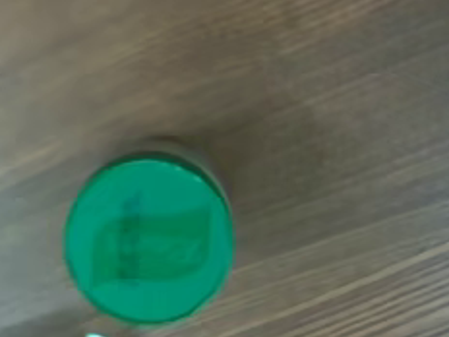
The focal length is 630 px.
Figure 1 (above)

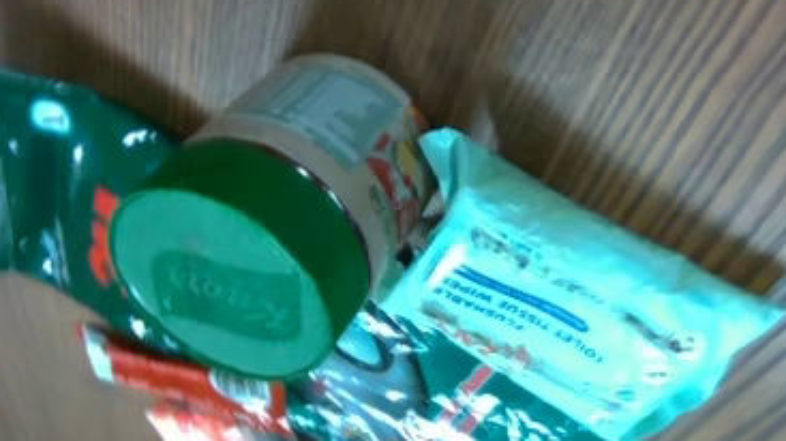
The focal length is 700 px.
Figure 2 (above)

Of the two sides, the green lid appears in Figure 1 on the left.
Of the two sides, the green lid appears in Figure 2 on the left.
